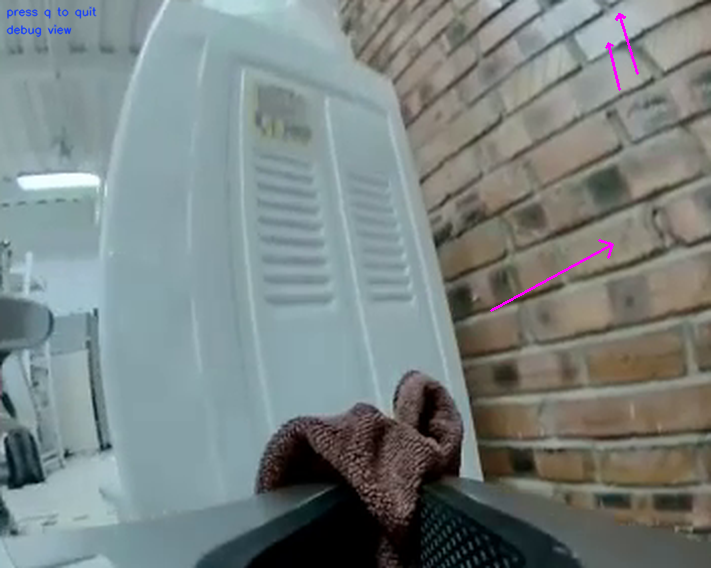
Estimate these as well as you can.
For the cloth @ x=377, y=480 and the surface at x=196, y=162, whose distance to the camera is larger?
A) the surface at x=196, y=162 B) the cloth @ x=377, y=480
A
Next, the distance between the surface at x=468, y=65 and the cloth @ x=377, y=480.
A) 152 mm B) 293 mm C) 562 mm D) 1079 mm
C
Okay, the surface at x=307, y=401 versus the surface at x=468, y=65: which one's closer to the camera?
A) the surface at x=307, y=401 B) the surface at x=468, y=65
A
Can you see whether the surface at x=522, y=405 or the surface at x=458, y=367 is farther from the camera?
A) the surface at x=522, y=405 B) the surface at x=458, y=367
A
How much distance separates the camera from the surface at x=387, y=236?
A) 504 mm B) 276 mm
B
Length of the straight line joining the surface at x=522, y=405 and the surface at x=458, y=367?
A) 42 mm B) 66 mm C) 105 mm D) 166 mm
D
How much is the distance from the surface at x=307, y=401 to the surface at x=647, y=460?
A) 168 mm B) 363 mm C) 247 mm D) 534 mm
B
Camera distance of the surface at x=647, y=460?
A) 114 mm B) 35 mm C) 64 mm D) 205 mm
D
